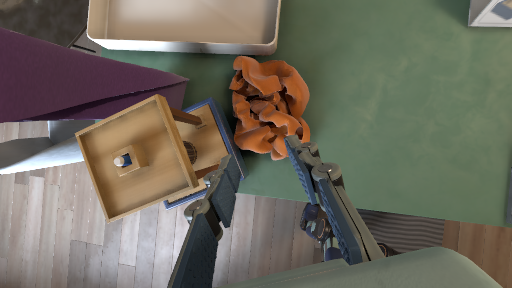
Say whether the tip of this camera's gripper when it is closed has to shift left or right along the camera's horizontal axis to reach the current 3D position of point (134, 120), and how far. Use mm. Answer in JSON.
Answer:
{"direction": "left", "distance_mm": 171}

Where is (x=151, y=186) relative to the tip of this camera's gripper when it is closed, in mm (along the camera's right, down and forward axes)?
(-146, 38, 87)

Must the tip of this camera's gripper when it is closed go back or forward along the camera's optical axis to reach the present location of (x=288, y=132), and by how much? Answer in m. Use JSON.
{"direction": "forward", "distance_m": 0.212}

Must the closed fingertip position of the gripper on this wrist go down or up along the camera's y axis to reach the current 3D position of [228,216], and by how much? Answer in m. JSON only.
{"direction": "down", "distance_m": 0.030}

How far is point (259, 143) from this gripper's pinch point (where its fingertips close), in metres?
0.228

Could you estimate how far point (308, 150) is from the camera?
138 millimetres

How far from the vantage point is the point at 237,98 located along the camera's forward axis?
1.380 ft

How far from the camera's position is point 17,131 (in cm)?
154.8

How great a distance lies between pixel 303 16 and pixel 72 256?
2.194 metres

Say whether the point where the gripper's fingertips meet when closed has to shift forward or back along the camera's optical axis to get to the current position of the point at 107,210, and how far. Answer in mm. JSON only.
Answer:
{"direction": "forward", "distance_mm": 89}

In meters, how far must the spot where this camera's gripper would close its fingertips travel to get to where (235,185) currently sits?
0.029

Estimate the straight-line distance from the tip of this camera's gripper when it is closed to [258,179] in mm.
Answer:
290

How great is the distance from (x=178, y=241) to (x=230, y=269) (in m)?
0.423

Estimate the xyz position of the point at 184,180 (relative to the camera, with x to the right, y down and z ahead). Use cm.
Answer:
(-9.4, 4.8, 25.0)

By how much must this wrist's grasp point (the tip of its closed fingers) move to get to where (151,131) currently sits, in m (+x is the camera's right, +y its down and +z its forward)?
(-0.146, -0.036, 0.087)

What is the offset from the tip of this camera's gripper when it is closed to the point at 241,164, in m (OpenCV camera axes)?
(-0.037, 0.025, 0.246)

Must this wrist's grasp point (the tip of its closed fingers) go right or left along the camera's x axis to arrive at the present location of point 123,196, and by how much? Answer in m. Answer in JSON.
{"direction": "left", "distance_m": 0.187}

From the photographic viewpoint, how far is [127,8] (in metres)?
0.490

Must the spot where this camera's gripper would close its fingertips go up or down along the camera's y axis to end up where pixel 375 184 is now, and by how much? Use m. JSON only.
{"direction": "down", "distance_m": 0.070}

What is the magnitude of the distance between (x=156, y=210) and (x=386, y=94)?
1537mm
